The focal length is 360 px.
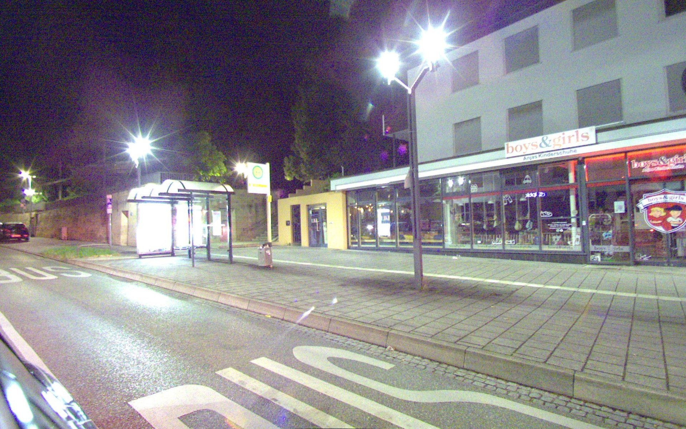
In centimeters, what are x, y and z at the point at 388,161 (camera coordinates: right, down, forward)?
(396, -395, 2802)

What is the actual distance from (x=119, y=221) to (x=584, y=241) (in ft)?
80.5

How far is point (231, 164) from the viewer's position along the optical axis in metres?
59.0

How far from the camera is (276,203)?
25667 millimetres

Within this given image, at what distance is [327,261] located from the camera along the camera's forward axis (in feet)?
40.6

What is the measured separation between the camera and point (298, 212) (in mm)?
21318

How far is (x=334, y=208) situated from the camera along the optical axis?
1727 centimetres

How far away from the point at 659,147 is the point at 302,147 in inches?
1042

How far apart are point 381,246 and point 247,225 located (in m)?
11.8

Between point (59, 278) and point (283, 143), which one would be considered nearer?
point (59, 278)

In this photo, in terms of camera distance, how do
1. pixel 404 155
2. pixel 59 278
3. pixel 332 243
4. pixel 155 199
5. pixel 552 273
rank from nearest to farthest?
pixel 552 273 < pixel 59 278 < pixel 155 199 < pixel 332 243 < pixel 404 155

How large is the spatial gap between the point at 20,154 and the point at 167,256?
71752 mm

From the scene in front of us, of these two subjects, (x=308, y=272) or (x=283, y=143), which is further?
(x=283, y=143)

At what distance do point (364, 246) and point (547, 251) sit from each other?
7460 mm

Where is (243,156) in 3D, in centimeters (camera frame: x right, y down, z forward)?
(-1609, -945, 6055)

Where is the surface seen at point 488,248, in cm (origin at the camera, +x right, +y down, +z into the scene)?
(509, 114, 1205)

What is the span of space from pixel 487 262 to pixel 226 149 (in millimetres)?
59750

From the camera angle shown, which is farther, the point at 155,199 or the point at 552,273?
the point at 155,199

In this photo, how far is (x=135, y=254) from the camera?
1674 centimetres

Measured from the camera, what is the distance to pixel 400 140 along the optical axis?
984 inches

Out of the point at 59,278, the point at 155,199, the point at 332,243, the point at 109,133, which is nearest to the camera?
the point at 59,278

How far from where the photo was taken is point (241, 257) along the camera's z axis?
14.5 meters

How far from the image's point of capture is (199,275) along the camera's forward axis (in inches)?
373
